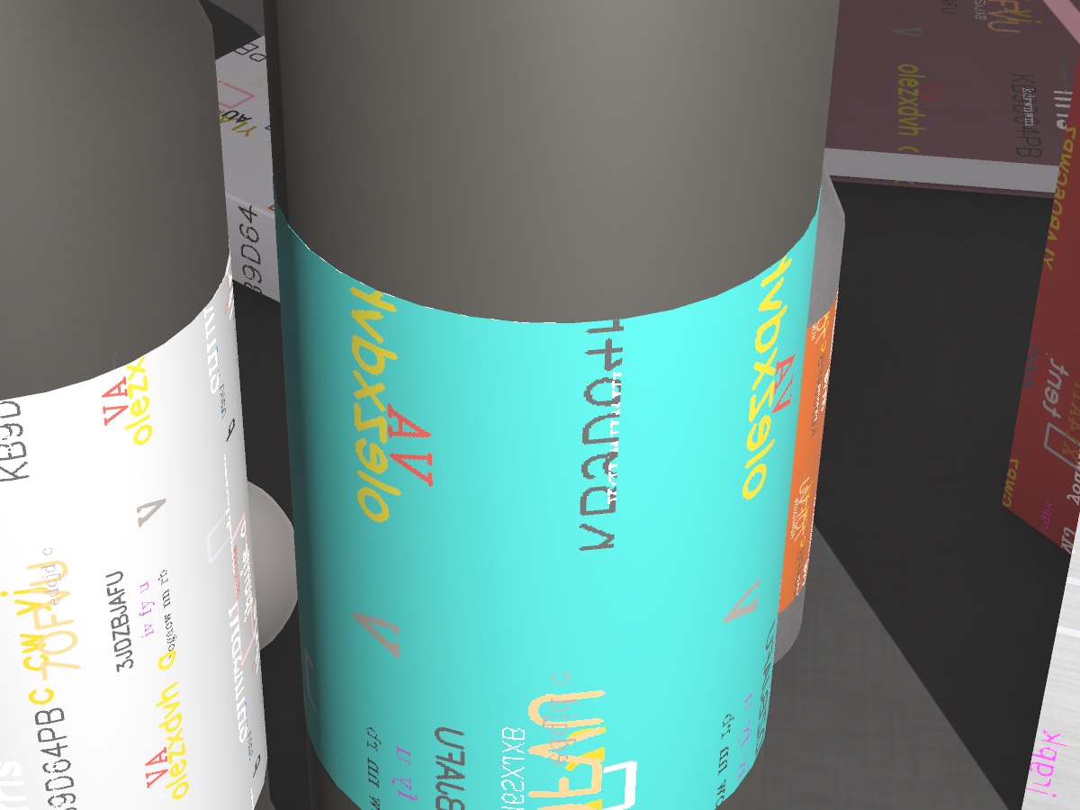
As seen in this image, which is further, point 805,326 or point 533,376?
point 805,326

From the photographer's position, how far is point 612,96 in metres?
0.32

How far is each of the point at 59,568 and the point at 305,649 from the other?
77mm

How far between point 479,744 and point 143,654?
0.06m

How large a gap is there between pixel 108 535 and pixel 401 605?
5.3cm

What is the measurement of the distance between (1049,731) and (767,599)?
0.09 metres

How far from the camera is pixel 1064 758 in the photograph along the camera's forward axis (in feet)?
1.51

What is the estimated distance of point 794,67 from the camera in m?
0.34

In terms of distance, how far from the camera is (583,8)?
1.023ft

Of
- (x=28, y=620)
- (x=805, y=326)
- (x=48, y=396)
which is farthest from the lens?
(x=805, y=326)

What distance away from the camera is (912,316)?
2.042ft

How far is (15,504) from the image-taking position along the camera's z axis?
344 millimetres

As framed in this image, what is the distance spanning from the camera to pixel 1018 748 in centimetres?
49.2

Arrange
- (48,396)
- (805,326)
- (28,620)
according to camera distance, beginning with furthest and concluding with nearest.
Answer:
(805,326) > (28,620) > (48,396)

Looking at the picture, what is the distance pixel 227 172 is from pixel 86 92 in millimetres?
308

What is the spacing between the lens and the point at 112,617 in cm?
36.3

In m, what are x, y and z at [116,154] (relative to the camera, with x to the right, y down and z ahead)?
(-0.058, -0.034, 0.321)

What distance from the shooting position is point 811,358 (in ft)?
1.52

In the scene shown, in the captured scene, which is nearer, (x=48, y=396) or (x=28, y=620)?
(x=48, y=396)

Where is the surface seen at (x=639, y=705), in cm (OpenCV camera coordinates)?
(1.7, 5.0, 39.1)

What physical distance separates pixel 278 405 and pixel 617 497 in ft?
0.78

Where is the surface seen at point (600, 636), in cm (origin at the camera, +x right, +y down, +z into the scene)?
(1.0, 3.8, 37.9)
